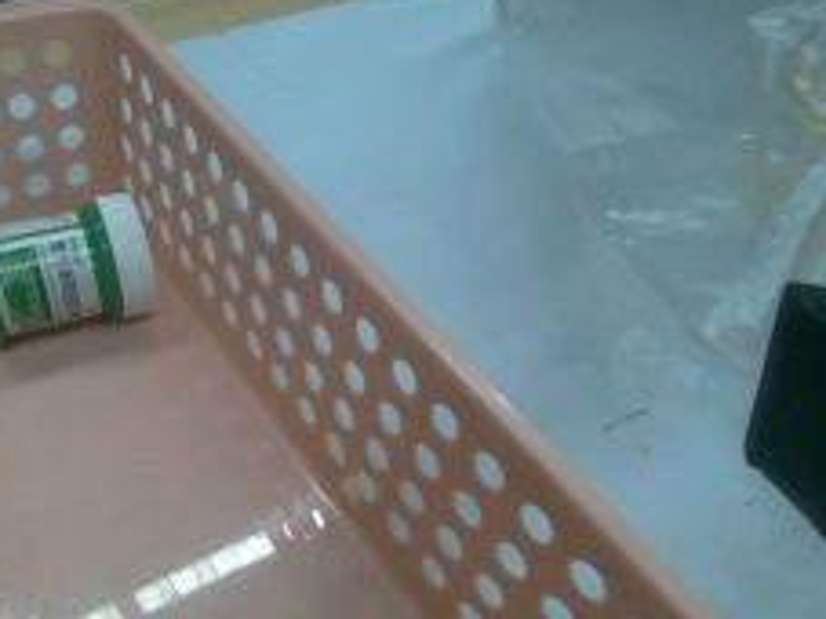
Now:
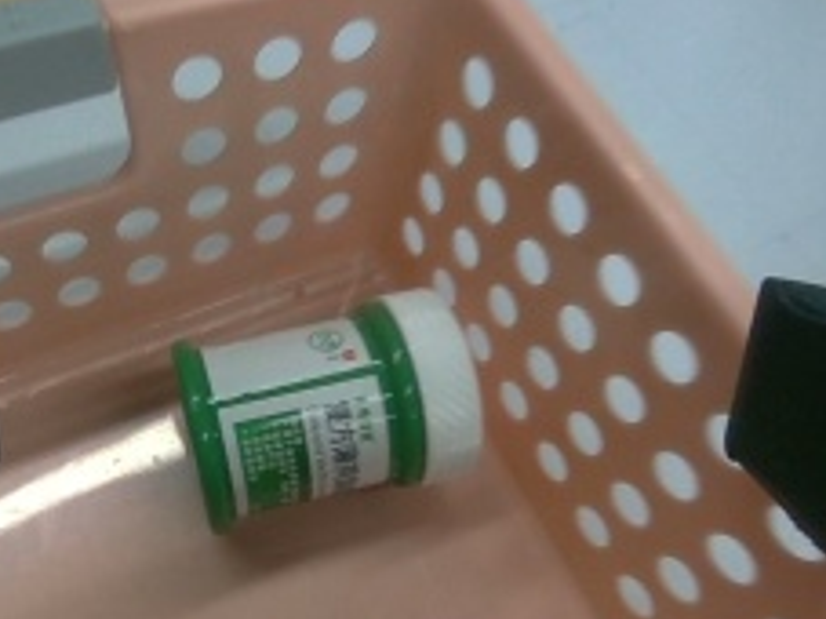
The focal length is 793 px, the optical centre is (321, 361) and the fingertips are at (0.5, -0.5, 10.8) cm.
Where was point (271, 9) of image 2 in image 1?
[0, 30]
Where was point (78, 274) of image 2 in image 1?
out of view
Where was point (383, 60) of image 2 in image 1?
[80, 67]
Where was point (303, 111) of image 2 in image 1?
[36, 96]
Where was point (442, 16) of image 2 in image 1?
[108, 42]
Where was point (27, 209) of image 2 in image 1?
out of view
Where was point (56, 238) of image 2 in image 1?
out of view
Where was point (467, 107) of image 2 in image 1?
[142, 102]
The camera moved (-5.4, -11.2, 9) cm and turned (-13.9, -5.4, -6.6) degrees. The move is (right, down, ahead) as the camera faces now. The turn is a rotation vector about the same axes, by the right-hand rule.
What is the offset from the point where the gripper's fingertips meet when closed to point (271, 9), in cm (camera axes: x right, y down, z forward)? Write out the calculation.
In image 1: (0, 30)
Lens distortion: small
Without the rotation = (0, 30) rotated by (13.9, 5.4, 6.6) degrees = (99, -247)
Disparity in y = -247 - 9 = -256 px
Pixels from centre = -247 - 361 = -608 px
Depth = (focal length * move down - pixels from centre * move ahead) / disparity = (793 * (-11.2) - (-608) * 9) / (-256) = (-8881.6 - (-5472)) / (-256) = -3409.6 / (-256) = 13.3 cm
Right of the camera = (x - centre x) * depth / focal length = (271 - 321) * 13.3 / 793 = -0.8 cm
Down from the camera = (y - centre y) * depth / focal length = (9 - 361) * 13.3 / 793 = -5.9 cm
From the fingertips = (right, down, depth) - fingertips = (-0.8, -5.9, 13.3) - (0.5, -0.5, 10.8) = (-1.3, -5.4, 2.5) cm
Would the fingertips close on that exact spot? no
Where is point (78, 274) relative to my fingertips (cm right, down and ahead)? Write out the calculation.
In image 1: out of view, so can't triangulate
Estimated depth ~ 16.2 cm
Right of the camera = (x - centre x) * depth / focal length = (78 - 321) * 16.2 / 793 = -5.0 cm
Down from the camera = (y - centre y) * depth / focal length = (274 - 361) * 16.2 / 793 = -1.8 cm
From the fingertips = (right, down, depth) - fingertips = (-5.0, -1.8, 16.2) - (0.5, -0.5, 10.8) = (-5.5, -1.3, 5.4) cm
Would the fingertips close on that exact spot? no
